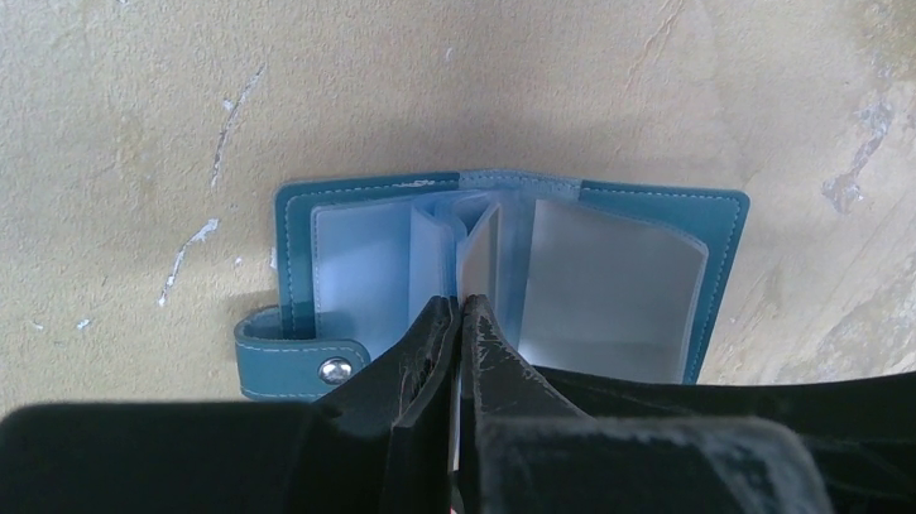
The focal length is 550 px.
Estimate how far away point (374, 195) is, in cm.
16.8
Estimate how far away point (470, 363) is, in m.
0.09
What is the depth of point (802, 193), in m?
0.26
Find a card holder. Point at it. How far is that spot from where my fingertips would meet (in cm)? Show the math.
Where the fingertips would meet: at (462, 308), depth ≈ 14.8 cm
Card holder: at (595, 258), depth ≈ 19.1 cm
Forward = object depth - fingertip depth = 19.1 - 14.8 = 4.3 cm
Right of the fingertips ≈ 4.5 cm
Down from the fingertips ≈ -1.0 cm
Total distance = √(forward² + right² + down²) = √(4.3² + 4.5² + (-1.0)²) = 6.3 cm
